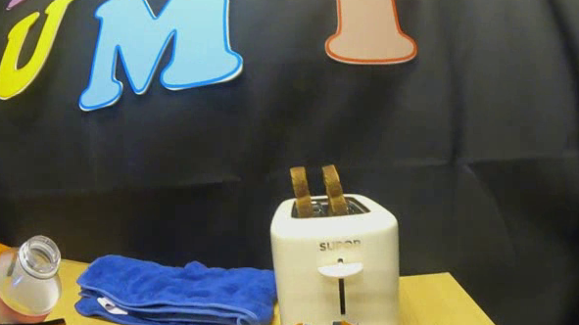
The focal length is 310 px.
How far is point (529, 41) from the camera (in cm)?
38.7
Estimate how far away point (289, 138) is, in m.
0.486
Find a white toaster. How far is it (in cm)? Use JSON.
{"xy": [336, 251], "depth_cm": 26.3}
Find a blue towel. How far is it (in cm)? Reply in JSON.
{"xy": [196, 300], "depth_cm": 36.6}
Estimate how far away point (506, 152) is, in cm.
43.1
